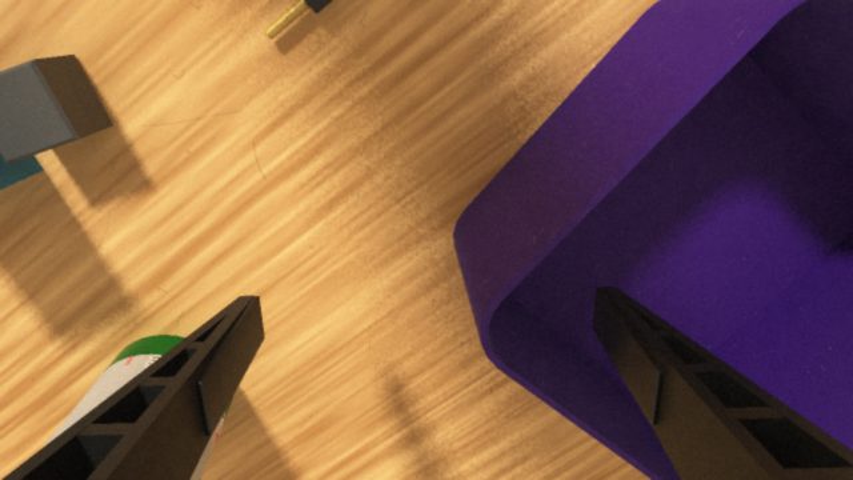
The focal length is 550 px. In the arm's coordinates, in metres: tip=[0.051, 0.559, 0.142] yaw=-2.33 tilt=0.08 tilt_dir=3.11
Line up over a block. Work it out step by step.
Block: at (47, 107)
Going straight down, the gripper lands at: (415, 216)
Offset right in the picture ≈ -0.115 m
Offset up in the picture ≈ 0.052 m
Picture right, in the arm's axes = (cos(yaw), sin(yaw)) = (cos(-2.33), sin(-2.33)) = (-0.688, -0.725)
Picture up, in the arm's axes = (-sin(yaw), cos(yaw)) = (0.725, -0.688)
Move = offset right × picture right + offset up × picture up = -0.115 × (-0.688, -0.725) + 0.052 × (0.725, -0.688) = (0.117, 0.048) m
Goal = tip + move = (0.051, 0.559) + (0.117, 0.048) = (0.168, 0.607) m
Distance to move = √(0.117² + 0.048²) = 0.126 m
Lined up to begin with (within 0.02 m)? 0.126 ≥ 0.02, so no
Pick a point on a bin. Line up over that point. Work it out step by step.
Bin: at (684, 218)
Going straight down, the gripper lands at: (415, 216)
Offset right in the picture ≈ 0.111 m
Offset up in the picture ≈ -0.005 m
Picture right, in the arm's axes = (cos(yaw), sin(yaw)) = (cos(-2.33), sin(-2.33)) = (-0.688, -0.725)
Picture up, in the arm's axes = (-sin(yaw), cos(yaw)) = (0.725, -0.688)
Move = offset right × picture right + offset up × picture up = 0.111 × (-0.688, -0.725) + (-0.005) × (0.725, -0.688) = (-0.080, -0.077) m
Goal = tip + move = (0.051, 0.559) + (-0.080, -0.077) = (-0.029, 0.482) m
Distance to move = √((-0.080)² + (-0.077)²) = 0.111 m
Lined up to begin with (within 0.02 m)? 0.111 ≥ 0.02, so no
